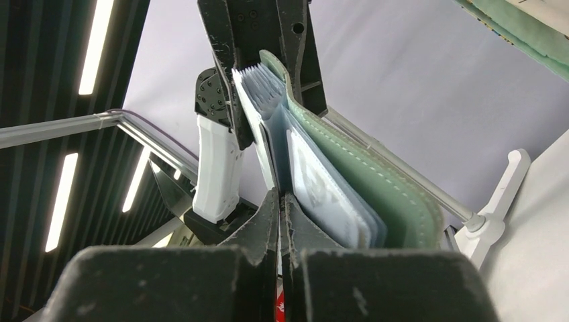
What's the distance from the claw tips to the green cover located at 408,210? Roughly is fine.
0.07m
